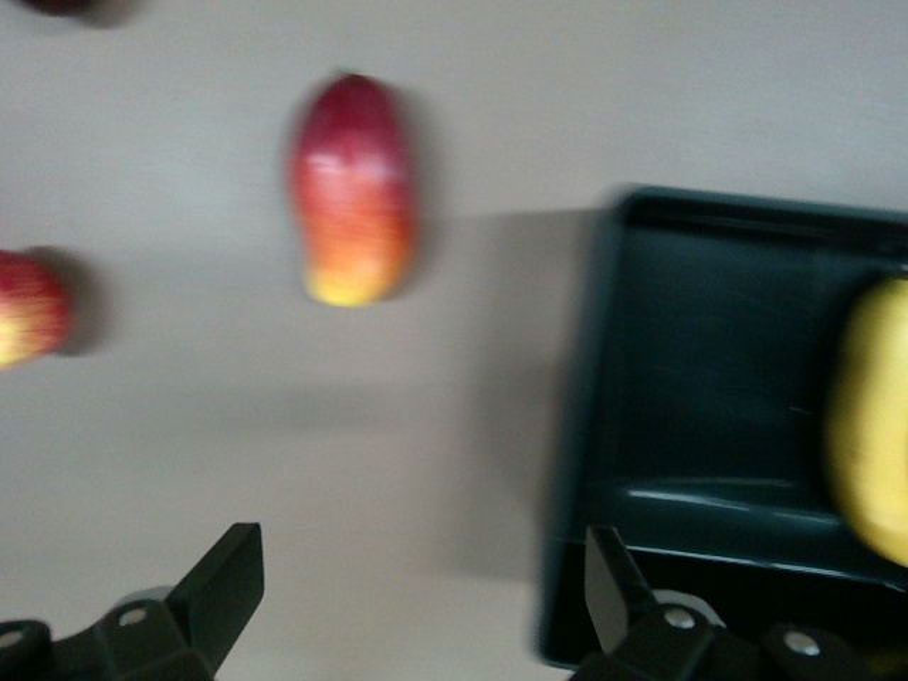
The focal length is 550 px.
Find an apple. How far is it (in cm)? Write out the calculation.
Pixel: (27, 305)
Endpoints: (37, 256), (37, 356)
Apparent size = 356 - 256 = 100 px
Actual size ≈ 6.1 cm
Distance = focal length × actual size / apparent size = 550 × 6.1 / 100 = 33.5 cm
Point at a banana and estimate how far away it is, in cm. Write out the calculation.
Pixel: (874, 441)
Endpoints: (865, 294), (865, 545)
Apparent size = 545 - 294 = 251 px
Actual size ≈ 15.1 cm
Distance = focal length × actual size / apparent size = 550 × 15.1 / 251 = 33.1 cm
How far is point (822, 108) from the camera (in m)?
0.30
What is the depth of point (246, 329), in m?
0.36
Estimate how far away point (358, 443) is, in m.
0.37
